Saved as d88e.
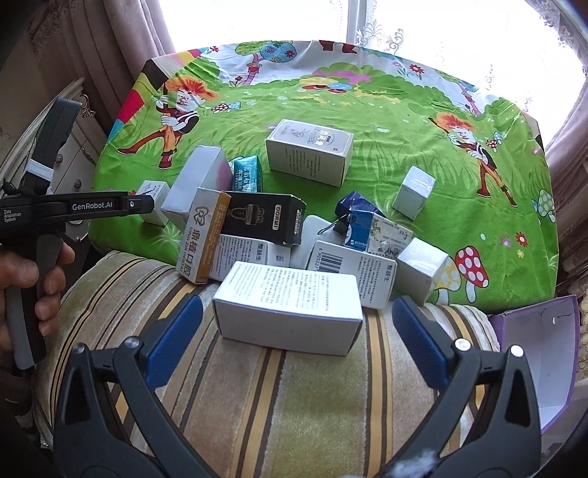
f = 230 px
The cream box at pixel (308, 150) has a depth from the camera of 24.3 cm.
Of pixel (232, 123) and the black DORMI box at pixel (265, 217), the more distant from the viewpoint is pixel (232, 123).
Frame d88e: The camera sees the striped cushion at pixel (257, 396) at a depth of 9.8 cm.
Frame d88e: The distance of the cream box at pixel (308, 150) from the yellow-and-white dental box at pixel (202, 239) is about 14.9 cm.
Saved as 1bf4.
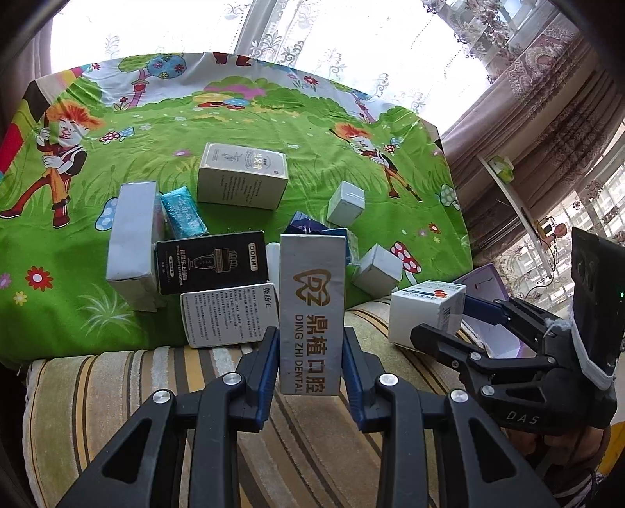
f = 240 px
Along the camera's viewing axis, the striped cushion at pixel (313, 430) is 11.2 cm out.
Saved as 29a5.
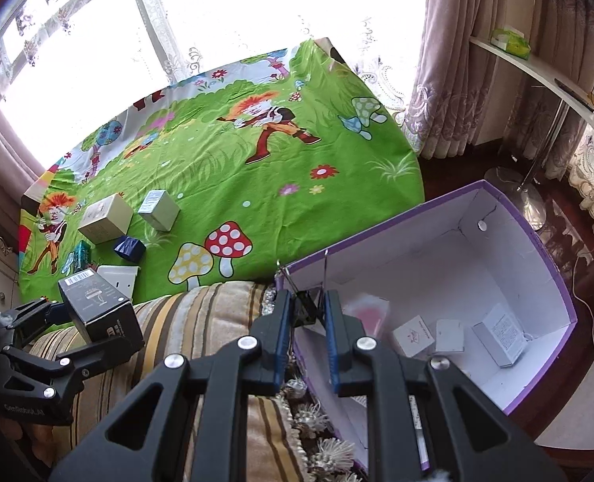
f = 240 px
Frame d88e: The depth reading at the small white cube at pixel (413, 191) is 21.9 cm.
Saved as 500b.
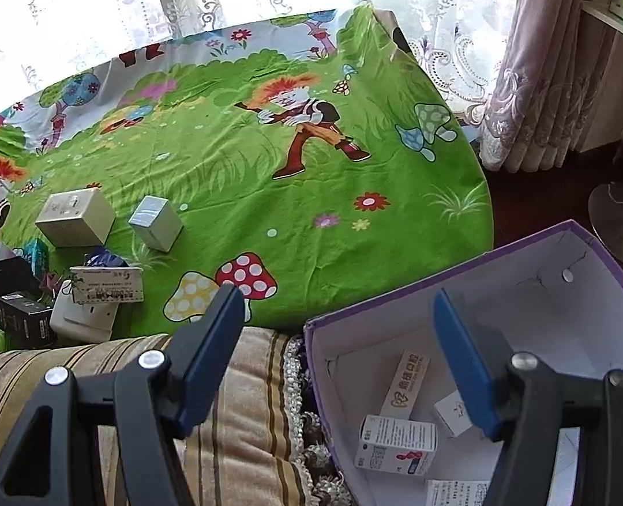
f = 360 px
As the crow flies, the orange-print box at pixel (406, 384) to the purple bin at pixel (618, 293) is 24.2 cm.
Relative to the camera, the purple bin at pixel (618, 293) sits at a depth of 26.2 cm.
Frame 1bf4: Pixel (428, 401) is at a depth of 6.7 cm.
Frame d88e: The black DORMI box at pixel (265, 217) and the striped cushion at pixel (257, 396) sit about 13.0 cm from each other.
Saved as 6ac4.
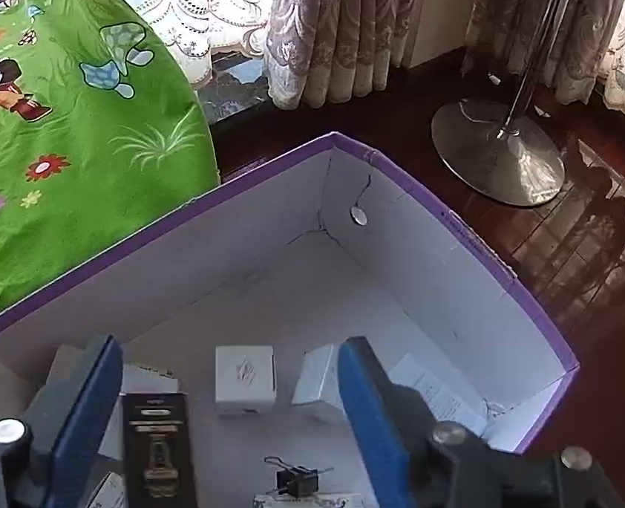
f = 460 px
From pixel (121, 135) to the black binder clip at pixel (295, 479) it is 27.9 cm.
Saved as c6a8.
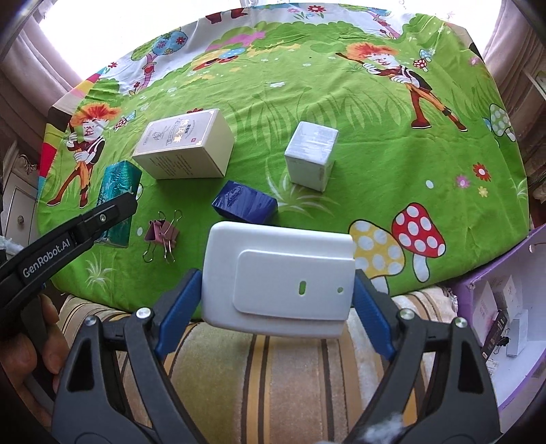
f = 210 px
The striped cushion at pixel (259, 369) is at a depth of 9.8 cm.
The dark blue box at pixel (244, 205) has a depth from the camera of 16.6 cm.
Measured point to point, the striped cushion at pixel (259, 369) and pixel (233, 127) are 24.2 cm apart.
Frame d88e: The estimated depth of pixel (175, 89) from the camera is 36.1 cm.
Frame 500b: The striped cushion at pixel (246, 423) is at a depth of 19.7 cm.
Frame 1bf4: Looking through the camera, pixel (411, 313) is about 15.1 cm away.
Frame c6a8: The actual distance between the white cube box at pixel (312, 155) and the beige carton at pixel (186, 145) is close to 10.9 cm.
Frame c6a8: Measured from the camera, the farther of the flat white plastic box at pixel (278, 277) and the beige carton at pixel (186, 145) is the beige carton.
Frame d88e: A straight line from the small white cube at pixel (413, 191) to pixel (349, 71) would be 43.6 cm long.
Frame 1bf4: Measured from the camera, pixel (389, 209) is 38.1 cm away.
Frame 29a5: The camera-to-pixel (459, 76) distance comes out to 59.2 cm.
